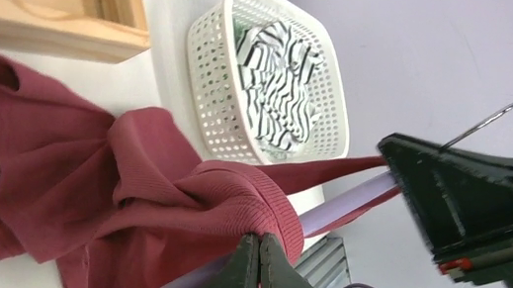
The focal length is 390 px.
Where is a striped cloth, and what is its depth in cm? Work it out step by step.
Location: (277, 61)
Opposite edges: (273, 22), (296, 151)
Size in pixels = sqrt((296 - 273)^2 + (151 - 22)^2) = 131 px
True size: about 19.9 cm
Distance = focal length * true size / size in pixels = 390 * 19.9 / 131 = 59.2 cm
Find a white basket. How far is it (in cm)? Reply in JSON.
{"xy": [215, 81], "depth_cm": 44.3}
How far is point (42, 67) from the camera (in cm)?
32.4
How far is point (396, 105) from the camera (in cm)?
74.4
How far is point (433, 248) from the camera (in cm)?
25.4
